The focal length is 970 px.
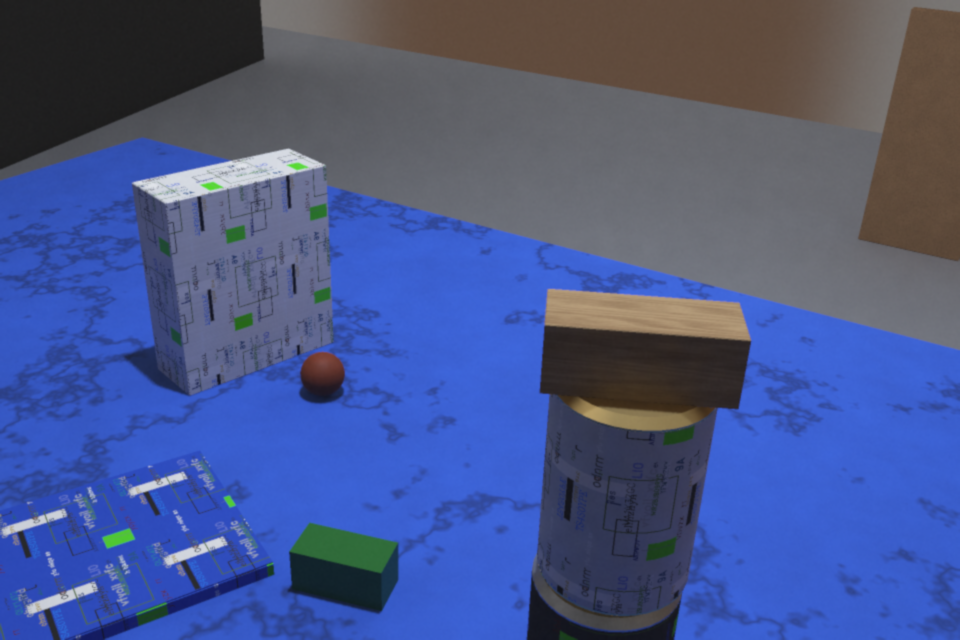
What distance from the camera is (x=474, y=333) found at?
0.99 meters

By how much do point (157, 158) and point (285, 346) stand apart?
0.65 m

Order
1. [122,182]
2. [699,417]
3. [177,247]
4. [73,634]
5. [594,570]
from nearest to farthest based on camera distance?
[699,417], [594,570], [73,634], [177,247], [122,182]

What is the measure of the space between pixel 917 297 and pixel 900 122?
619mm

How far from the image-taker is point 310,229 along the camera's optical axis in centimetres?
89.2

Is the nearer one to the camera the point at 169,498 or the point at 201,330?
the point at 169,498

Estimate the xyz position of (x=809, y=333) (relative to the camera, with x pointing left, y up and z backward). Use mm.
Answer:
(-345, -14, -1014)

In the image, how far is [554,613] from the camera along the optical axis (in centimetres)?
45.7

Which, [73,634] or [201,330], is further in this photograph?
[201,330]

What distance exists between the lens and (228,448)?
0.80 metres

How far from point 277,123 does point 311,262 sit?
376.3 centimetres

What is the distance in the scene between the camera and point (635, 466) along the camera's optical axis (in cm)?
40.3

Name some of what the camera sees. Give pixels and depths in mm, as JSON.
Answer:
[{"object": "box", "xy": [236, 266], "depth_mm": 851}, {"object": "block", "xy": [344, 566], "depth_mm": 634}]

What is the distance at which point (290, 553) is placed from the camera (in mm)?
643

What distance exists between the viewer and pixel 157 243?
81.8 cm

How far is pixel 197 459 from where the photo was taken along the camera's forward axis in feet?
2.52

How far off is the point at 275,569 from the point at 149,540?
9.2 centimetres

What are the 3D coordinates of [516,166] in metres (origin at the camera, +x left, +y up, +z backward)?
(-0.153, 0.643, -4.053)
